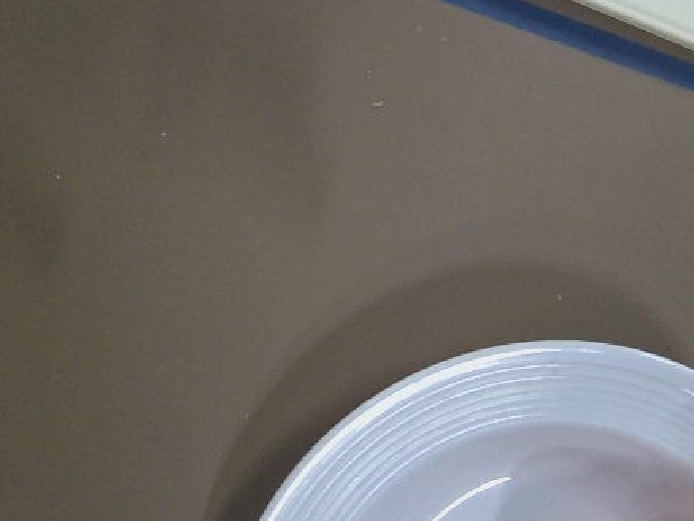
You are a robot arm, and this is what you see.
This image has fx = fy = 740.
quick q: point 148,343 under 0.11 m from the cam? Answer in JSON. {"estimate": false}
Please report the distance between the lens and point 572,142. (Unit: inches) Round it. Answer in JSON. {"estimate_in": 11}
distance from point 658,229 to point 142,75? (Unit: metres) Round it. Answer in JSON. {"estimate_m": 0.20}
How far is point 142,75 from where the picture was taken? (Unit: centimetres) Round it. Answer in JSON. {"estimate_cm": 25}
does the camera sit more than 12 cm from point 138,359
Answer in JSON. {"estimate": true}
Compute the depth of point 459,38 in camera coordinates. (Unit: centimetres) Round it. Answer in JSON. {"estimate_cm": 26}
